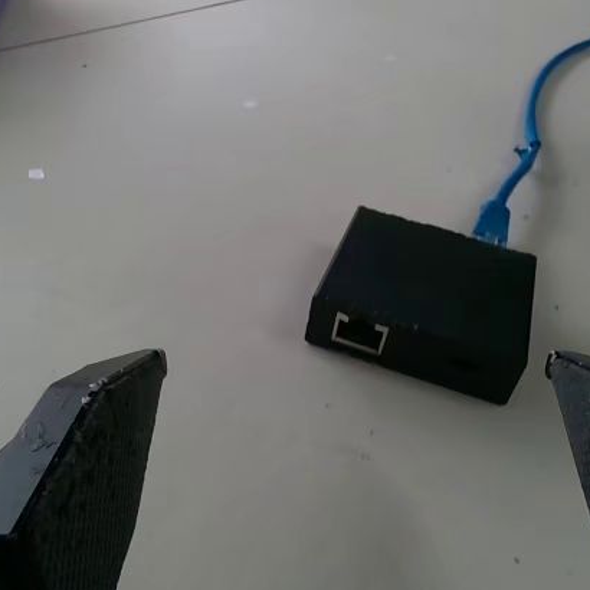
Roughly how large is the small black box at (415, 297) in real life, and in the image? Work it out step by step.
Actual size ≈ 5.4 cm
Endpoints: (328, 270), (528, 334)
Size in the image = √((528 - 328)² + (334 - 270)²) = 210 px
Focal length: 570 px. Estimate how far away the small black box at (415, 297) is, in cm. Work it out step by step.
Depth = focal length × actual size / size in the image = 570 × 5.4 / 210 = 14.7 cm
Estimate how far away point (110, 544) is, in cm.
7.4
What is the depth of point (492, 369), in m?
0.142
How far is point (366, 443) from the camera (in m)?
0.135
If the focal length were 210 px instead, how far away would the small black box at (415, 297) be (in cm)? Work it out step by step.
Depth = focal length × actual size / size in the image = 210 × 5.4 / 210 = 5.4 cm
